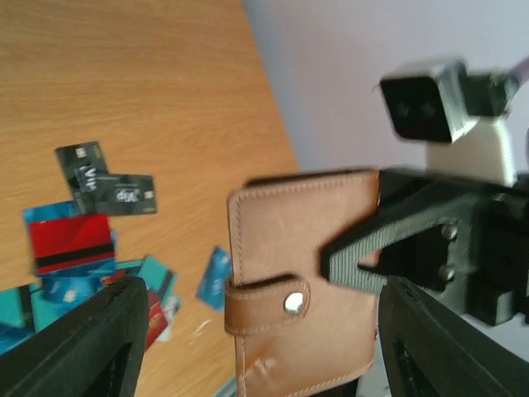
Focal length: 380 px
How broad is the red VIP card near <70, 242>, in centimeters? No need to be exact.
About 5 centimeters.

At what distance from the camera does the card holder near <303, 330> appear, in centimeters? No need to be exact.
Looks like 17 centimeters.

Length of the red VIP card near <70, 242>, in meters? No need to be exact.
Best guess, 0.08 meters.

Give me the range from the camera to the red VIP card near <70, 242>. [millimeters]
About 408 millimeters from the camera.

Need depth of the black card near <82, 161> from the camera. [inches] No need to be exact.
18 inches or so.

